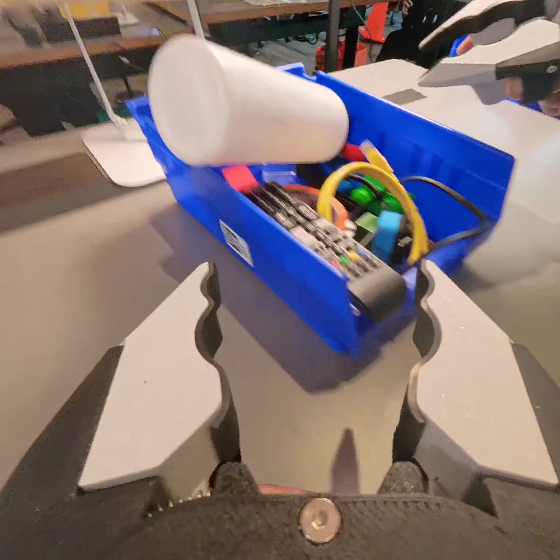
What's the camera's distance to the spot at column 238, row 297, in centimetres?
about 30.5 cm
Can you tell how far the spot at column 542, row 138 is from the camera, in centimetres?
about 50.1 cm
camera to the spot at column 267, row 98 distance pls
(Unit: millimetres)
about 244 mm
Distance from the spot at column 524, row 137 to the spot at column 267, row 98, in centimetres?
about 49.3 cm
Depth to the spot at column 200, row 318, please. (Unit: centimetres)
about 10.1 cm
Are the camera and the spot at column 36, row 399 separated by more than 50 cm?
no
